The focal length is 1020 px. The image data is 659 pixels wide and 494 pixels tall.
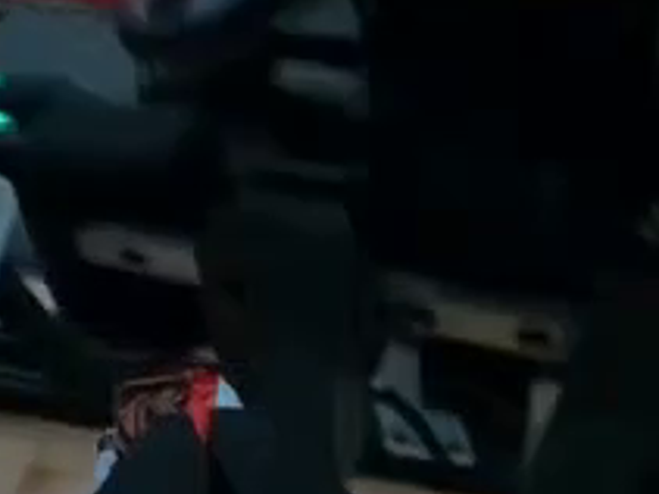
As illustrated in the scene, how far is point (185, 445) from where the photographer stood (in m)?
0.093

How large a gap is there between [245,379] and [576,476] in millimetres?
54

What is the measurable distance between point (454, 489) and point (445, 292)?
1.422ft

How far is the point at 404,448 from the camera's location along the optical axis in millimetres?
606

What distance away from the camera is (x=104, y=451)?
55.7 centimetres

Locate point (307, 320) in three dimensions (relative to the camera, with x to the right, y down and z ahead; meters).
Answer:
(-0.004, 0.013, 0.180)

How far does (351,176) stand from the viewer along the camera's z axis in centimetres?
19.4

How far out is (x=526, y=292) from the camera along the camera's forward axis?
0.195m

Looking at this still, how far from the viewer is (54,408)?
577 millimetres

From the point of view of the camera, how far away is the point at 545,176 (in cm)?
18.9

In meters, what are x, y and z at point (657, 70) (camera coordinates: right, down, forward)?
(0.049, -0.027, 0.174)

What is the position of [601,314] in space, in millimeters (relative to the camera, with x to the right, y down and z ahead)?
(41, 11, 174)

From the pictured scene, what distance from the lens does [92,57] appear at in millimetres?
1116

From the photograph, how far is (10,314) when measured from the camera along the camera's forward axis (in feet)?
1.817
